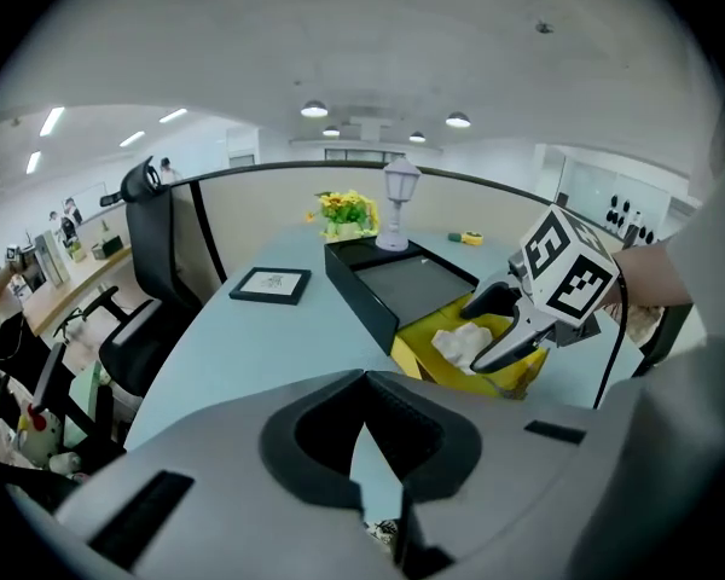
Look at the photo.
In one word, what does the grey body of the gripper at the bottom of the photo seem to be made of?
Plastic
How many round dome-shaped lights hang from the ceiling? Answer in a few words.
Four dome lights
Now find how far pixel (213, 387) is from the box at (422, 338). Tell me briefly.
It comes to 11.9 inches.
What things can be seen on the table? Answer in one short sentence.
There is a framed picture, a pot of yellow flowers, a small lamp-post-shaped object, a black and yellow box with something white and crumpled in it, and a small yellow and dark green object.
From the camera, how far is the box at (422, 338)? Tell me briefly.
Roughly 9.4 inches from the viewpoint.
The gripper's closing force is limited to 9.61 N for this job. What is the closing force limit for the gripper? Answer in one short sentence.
The closing force limit is 9.61 N.
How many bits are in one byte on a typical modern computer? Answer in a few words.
Eight bits
